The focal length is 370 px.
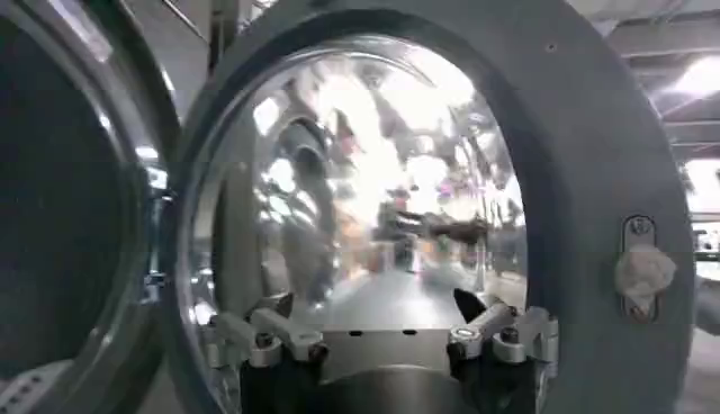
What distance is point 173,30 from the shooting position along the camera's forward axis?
0.517 meters

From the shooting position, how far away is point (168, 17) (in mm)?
503
